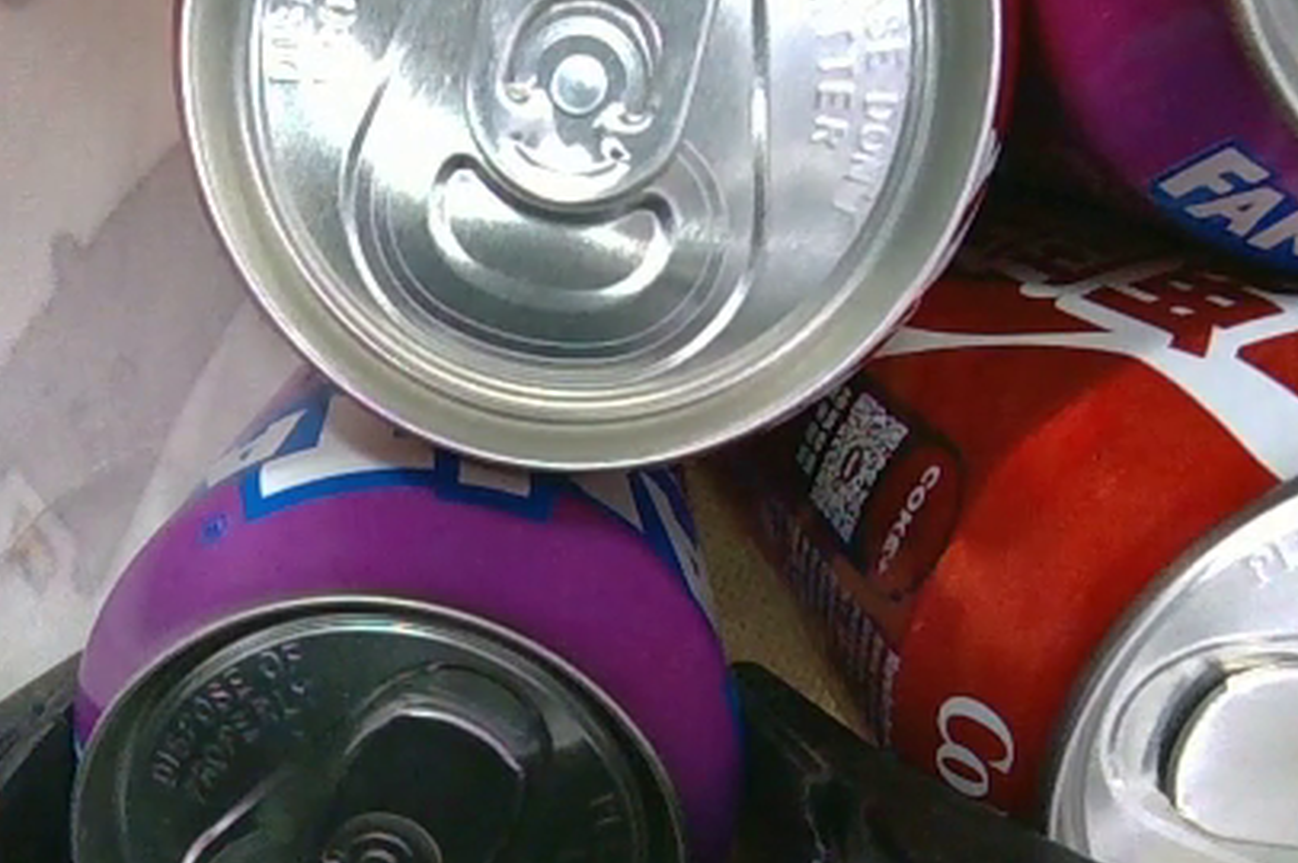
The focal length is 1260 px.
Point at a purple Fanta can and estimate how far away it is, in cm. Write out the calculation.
Position in the image: (404, 714)
Opposite edges: (81, 678), (724, 847)
Apparent size = sqrt((724 - 81)**2 + (847 - 678)**2) = 665 px
Physical size ~ 5.4 cm
Distance = focal length * physical size / apparent size = 1260 * 5.4 / 665 = 10.2 cm
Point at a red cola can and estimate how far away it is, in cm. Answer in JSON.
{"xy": [1123, 487], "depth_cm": 9.2}
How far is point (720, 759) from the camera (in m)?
0.10
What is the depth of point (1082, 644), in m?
0.09
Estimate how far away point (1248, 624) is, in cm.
9.2
